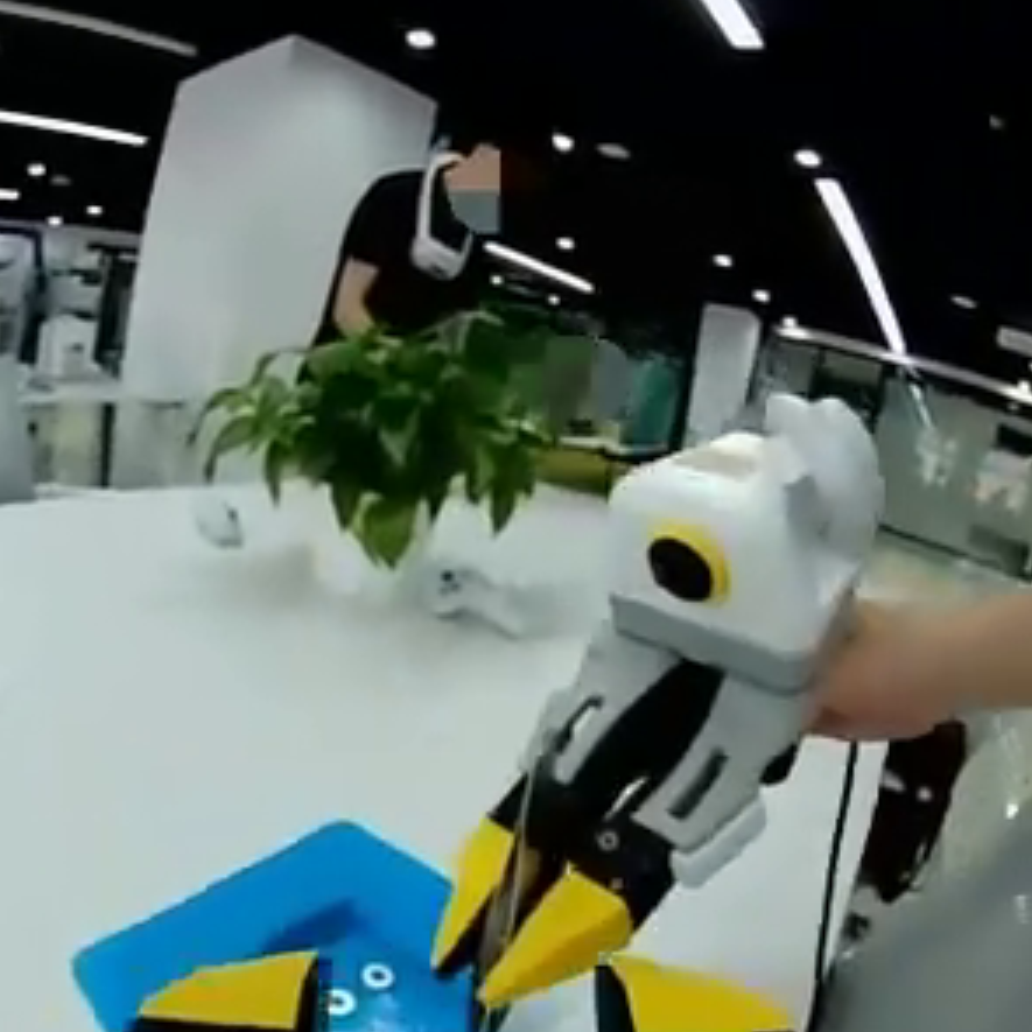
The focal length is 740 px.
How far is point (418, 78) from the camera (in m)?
3.044
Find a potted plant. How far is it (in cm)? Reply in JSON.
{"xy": [404, 425], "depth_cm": 69.8}
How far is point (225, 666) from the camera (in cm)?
62.0
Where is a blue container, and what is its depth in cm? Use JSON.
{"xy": [341, 897], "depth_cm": 36.0}
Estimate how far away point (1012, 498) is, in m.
4.271
